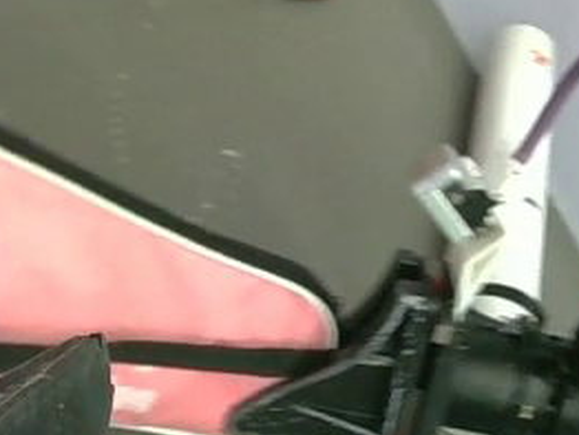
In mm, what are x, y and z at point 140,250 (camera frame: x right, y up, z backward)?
(-65, -15, -381)

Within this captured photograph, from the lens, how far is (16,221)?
358mm

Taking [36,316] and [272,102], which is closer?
[36,316]

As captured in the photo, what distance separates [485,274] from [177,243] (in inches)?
5.60

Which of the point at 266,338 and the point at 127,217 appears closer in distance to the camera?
the point at 127,217

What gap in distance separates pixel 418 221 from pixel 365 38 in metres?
0.17

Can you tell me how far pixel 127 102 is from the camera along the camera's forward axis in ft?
1.87

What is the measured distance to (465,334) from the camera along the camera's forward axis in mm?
399

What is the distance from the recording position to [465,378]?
403 millimetres

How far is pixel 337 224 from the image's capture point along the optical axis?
0.63 m

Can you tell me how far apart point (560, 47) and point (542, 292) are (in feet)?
0.79

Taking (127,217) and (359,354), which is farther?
(359,354)

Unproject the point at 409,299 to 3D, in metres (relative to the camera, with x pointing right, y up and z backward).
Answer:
(0.056, -0.038, -0.397)

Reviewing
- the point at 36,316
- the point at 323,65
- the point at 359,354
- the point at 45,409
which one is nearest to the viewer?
the point at 45,409

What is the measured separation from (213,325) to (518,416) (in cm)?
15.4

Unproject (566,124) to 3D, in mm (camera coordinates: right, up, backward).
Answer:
(270, 90, -828)

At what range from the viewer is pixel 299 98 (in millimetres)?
665

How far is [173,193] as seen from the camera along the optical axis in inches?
22.03

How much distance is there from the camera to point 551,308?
2.411 ft

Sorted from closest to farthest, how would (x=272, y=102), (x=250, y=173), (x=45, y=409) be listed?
1. (x=45, y=409)
2. (x=250, y=173)
3. (x=272, y=102)

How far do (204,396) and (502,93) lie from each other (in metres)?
0.44

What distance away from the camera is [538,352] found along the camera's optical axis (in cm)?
41.3

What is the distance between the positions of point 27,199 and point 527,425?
0.832ft
